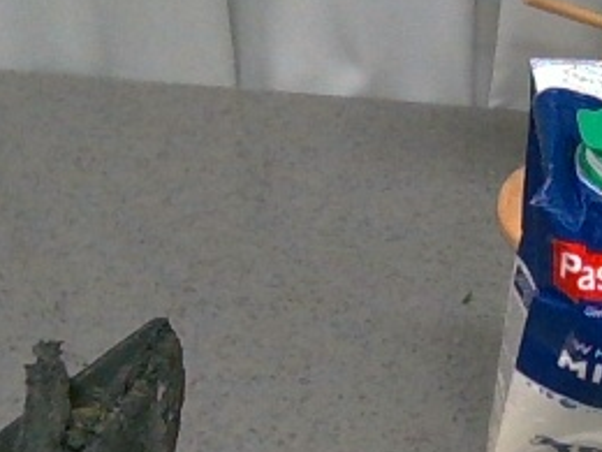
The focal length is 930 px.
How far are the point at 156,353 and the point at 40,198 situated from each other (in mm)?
553

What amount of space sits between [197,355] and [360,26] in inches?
11.74

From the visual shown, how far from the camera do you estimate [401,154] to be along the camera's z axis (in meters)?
0.649

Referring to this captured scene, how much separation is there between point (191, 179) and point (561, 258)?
15.01 inches

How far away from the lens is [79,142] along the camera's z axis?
2.227 ft

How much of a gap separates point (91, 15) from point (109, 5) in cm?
1.8

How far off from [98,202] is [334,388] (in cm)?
22.5

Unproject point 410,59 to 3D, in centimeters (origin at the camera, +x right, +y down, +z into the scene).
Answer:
(8.3, -12.5, 69.0)

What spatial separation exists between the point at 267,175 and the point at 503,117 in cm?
18.7

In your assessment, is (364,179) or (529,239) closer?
(529,239)

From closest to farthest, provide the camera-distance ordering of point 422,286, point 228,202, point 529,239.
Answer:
point 529,239 → point 422,286 → point 228,202

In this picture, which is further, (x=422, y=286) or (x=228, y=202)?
(x=228, y=202)

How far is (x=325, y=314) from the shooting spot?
52.0 centimetres

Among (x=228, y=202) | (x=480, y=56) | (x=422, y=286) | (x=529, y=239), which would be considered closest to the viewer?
(x=529, y=239)

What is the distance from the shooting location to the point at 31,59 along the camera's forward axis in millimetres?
767

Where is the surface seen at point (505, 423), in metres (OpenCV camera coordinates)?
(0.077, 0.075, 0.345)

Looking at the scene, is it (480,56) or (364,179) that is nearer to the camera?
(364,179)

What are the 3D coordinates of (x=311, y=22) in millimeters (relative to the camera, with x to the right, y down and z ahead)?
(9, -152, 697)

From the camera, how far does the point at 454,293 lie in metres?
0.527

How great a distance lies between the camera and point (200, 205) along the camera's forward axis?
2.006ft

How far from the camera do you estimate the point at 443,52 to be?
0.680 m

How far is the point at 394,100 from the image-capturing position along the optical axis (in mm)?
711

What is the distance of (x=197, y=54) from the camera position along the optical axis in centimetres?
73.1
